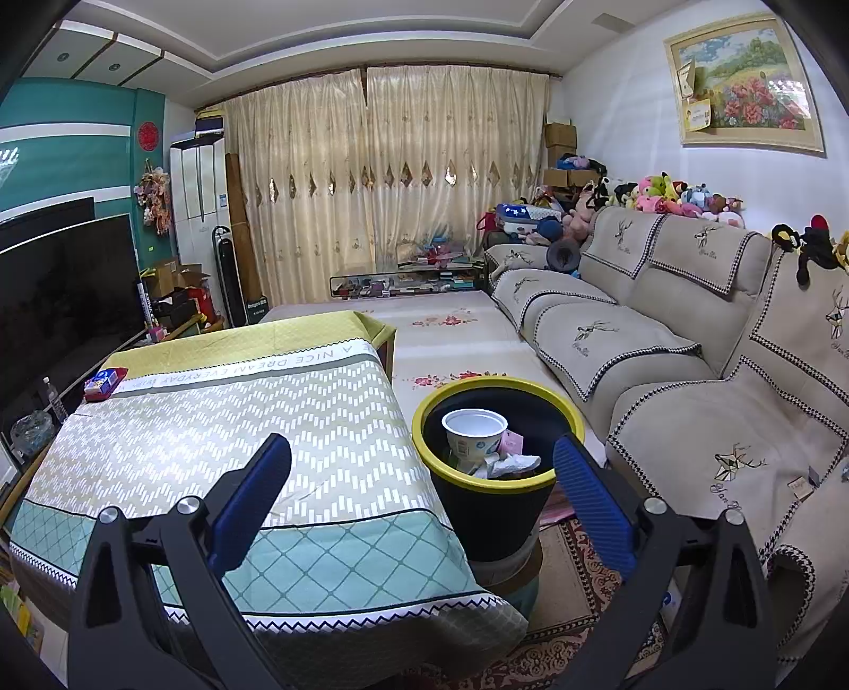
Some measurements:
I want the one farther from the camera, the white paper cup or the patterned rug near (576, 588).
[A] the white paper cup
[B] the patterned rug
B
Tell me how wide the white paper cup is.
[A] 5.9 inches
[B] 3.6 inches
B
